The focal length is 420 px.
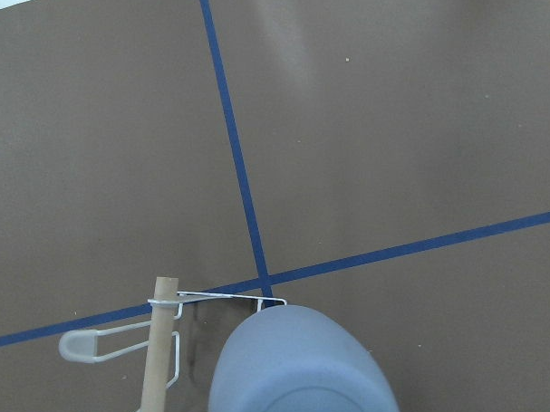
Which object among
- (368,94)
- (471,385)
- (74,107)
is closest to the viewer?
(471,385)

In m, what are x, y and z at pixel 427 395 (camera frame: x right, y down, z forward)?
(0.138, 0.172, 0.380)

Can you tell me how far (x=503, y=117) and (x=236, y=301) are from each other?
12.59 inches

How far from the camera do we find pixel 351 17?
455mm

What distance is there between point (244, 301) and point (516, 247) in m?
0.262

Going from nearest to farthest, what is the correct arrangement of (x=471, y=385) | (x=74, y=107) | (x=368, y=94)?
(x=471, y=385) → (x=368, y=94) → (x=74, y=107)

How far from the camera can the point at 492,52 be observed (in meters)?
0.431

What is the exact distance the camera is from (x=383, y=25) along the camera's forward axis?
449mm

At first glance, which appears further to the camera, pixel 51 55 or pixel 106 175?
pixel 51 55

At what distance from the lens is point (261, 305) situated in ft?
1.337

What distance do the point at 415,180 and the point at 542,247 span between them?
130 mm

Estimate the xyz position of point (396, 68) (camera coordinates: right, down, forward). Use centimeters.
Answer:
(12.6, -14.3, 43.9)

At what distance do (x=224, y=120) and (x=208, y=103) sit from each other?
27 millimetres

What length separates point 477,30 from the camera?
0.437 meters

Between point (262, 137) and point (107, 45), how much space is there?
21.5 cm

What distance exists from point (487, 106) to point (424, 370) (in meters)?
0.264

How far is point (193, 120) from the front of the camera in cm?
45.4

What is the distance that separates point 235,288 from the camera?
41.7 centimetres

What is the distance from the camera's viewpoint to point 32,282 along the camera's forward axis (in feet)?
1.451

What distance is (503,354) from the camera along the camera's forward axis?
37.9cm

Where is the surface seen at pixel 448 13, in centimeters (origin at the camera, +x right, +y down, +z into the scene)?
(18.3, -20.3, 44.4)

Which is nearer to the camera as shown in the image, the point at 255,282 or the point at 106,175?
the point at 255,282

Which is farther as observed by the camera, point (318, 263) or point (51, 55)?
point (51, 55)
